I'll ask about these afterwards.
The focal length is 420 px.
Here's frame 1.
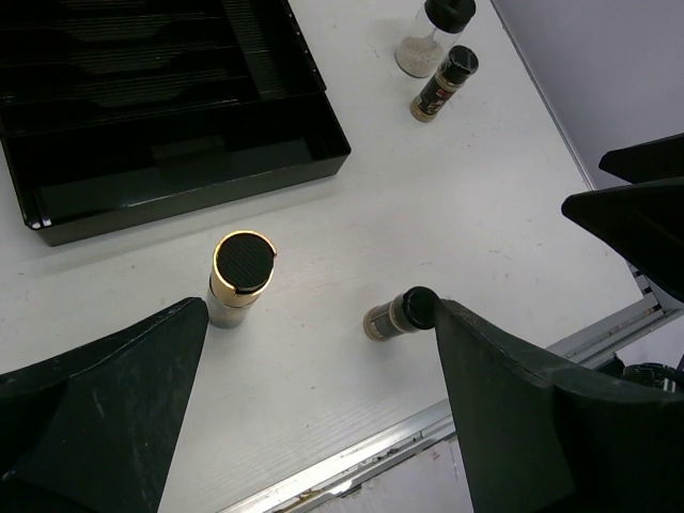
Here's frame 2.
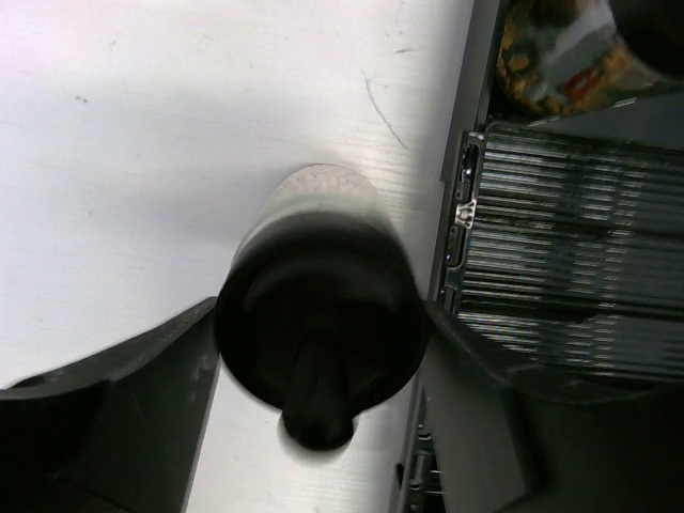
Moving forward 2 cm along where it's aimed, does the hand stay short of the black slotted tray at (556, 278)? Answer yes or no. Yes
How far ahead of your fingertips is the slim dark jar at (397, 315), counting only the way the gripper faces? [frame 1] ~12.8 cm
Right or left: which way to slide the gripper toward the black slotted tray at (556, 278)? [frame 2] Right
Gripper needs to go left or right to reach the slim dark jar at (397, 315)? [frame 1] Right
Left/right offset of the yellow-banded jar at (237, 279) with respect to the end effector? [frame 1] 5.8 cm left
